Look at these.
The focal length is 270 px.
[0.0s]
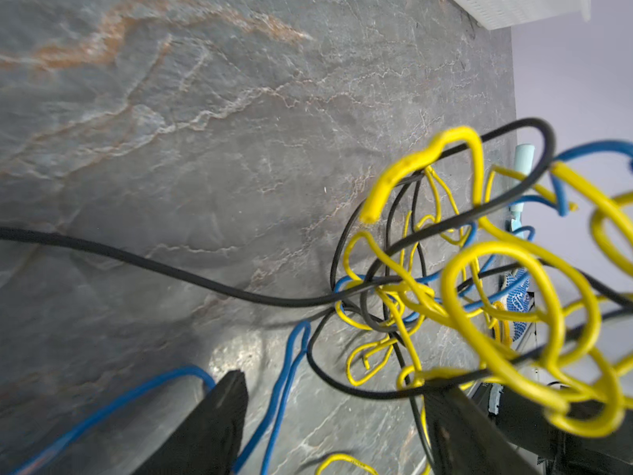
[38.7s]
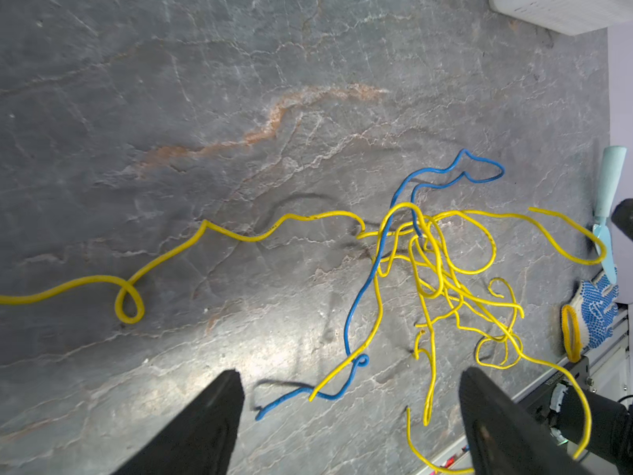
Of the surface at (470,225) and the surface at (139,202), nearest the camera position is the surface at (139,202).
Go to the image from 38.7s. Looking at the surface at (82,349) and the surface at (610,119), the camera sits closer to the surface at (82,349).
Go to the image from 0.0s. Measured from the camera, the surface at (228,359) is twelve centimetres away.
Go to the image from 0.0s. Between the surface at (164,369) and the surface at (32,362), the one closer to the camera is the surface at (32,362).
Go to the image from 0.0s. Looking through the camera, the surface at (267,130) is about thirteen centimetres away.
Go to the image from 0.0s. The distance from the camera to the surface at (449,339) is twenty-six centimetres.
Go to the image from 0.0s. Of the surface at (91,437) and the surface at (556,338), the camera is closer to the surface at (556,338).
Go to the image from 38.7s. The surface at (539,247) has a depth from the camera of thirty-one centimetres.
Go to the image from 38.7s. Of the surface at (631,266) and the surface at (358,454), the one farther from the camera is the surface at (631,266).
